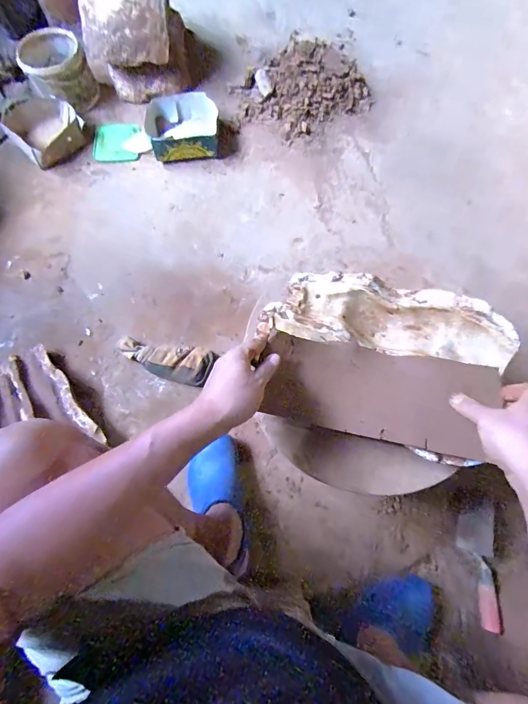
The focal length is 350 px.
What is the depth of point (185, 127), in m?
0.97
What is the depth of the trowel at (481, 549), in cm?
68.7
